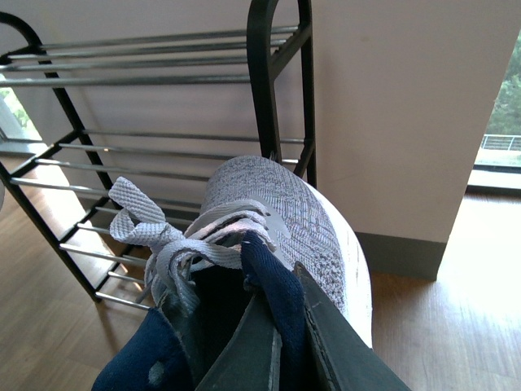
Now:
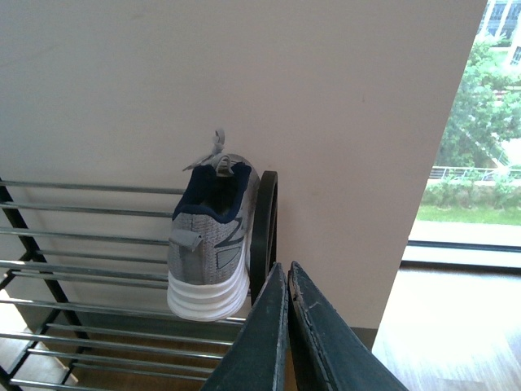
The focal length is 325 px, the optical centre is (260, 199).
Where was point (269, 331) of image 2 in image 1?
on the gripper
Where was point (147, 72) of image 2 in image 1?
hidden
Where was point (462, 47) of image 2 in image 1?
out of view
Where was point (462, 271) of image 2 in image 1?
out of view
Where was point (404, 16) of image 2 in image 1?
out of view
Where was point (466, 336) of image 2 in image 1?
out of view
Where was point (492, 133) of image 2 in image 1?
out of view
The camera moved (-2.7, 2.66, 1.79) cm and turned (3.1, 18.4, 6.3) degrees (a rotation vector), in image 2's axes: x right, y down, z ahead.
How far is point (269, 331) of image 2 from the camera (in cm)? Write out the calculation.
Match in image 1: it moves with the camera, so can't triangulate
Depth by eye ≈ 6.9 cm
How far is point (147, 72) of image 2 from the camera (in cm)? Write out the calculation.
Match in image 1: hidden, so can't triangulate
Depth by eye ≈ 43.0 cm
